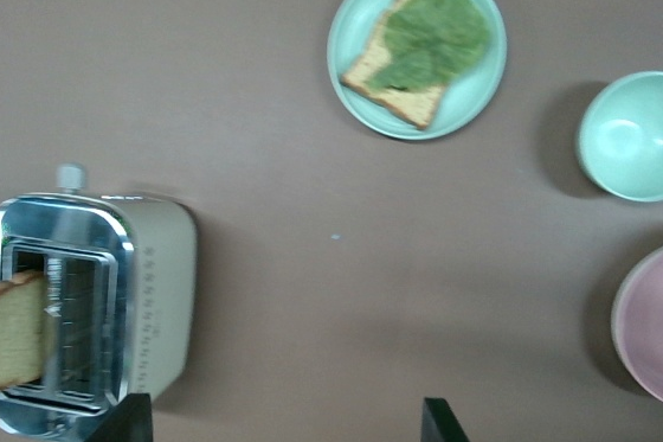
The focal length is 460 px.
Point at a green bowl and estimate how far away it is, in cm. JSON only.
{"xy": [635, 134], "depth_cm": 52.4}
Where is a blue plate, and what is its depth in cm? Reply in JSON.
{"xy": [469, 95], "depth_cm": 53.8}
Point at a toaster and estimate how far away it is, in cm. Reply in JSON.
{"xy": [116, 255], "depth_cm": 42.9}
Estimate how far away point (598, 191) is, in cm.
54.5
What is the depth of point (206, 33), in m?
0.576
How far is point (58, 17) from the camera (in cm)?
59.4
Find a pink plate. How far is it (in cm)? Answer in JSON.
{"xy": [652, 302], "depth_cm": 53.5}
